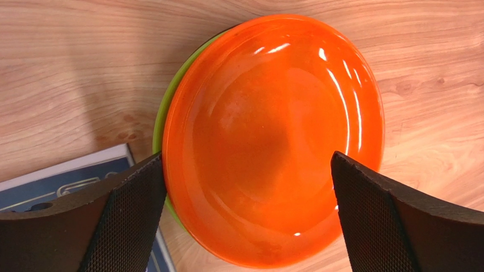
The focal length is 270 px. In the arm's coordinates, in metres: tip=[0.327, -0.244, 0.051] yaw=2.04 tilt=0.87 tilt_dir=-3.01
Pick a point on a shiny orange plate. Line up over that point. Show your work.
Shiny orange plate: at (270, 139)
Where the gripper would land: (242, 153)
Error right in the image ≈ 0.017 m
Error up in the image ≈ 0.008 m
Image right, in the arm's axes = (cos(yaw), sin(yaw)) = (cos(2.04), sin(2.04)) = (-0.452, 0.892)
Image up, in the arm's axes = (-sin(yaw), cos(yaw)) = (-0.892, -0.452)
Move = error right × image right + error up × image up = 0.017 × (-0.452, 0.892) + 0.008 × (-0.892, -0.452) = (-0.015, 0.012) m
New position = tip + move = (0.327, -0.244) + (-0.015, 0.012) = (0.312, -0.232) m
Distance to move = √((-0.015)² + 0.012²) = 0.019 m
Already lined up (within 0.02 m)? 0.019 < 0.02, so yes
